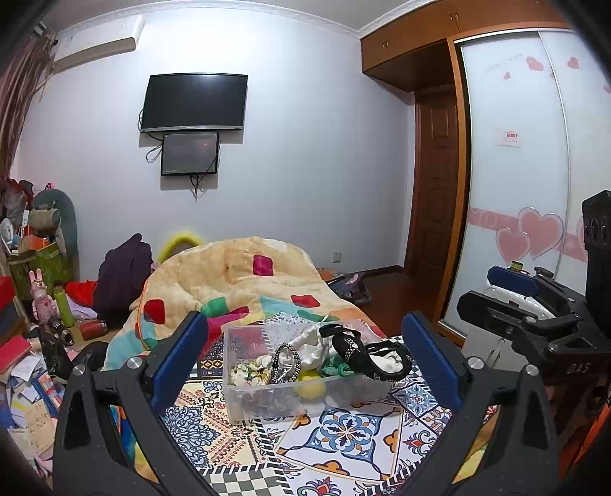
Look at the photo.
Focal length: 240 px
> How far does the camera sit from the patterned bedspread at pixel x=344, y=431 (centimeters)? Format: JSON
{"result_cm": 23.8}
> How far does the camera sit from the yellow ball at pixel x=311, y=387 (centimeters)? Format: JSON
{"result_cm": 25.6}
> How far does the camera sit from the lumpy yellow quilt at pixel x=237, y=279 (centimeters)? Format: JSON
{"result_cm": 83.3}
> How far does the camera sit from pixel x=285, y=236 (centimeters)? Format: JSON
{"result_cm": 184.7}
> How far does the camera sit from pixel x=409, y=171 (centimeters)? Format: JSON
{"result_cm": 220.7}
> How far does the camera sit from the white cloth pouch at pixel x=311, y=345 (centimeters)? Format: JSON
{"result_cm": 32.9}
